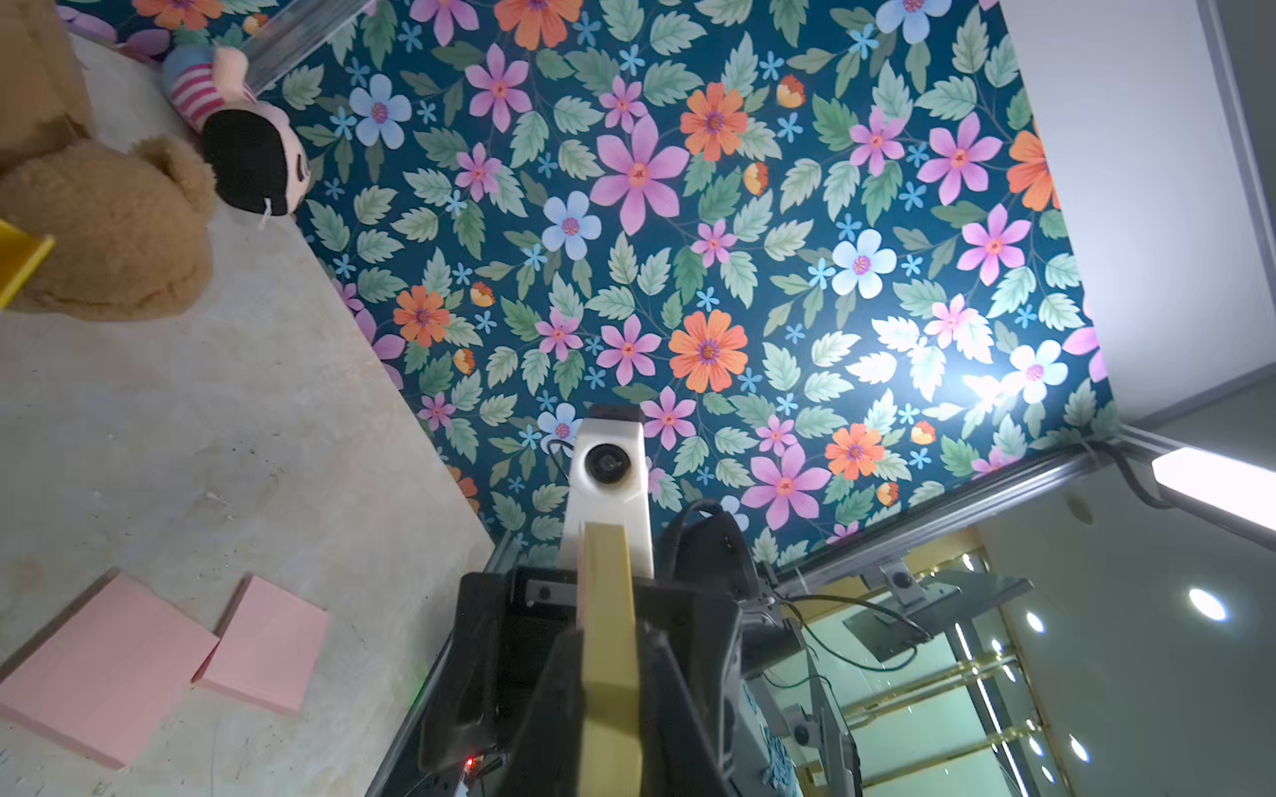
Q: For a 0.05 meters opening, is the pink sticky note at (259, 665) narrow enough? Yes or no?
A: No.
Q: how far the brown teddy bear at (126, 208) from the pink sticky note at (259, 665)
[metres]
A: 0.330
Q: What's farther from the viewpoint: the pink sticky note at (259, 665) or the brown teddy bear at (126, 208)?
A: pink sticky note
